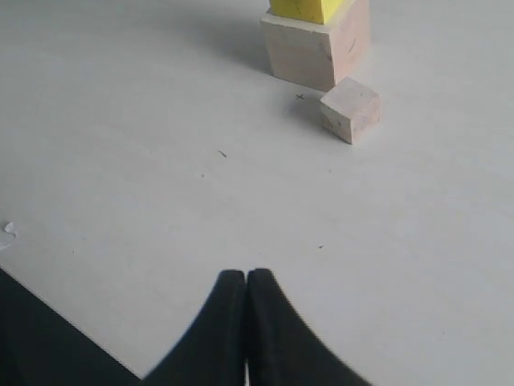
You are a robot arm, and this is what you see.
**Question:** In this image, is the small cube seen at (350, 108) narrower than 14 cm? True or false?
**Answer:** True.

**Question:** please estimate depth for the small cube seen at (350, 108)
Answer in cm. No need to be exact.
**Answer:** 42

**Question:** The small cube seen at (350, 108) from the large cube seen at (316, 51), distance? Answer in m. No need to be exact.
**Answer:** 0.07

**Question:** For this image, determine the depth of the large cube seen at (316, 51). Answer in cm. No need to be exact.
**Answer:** 45

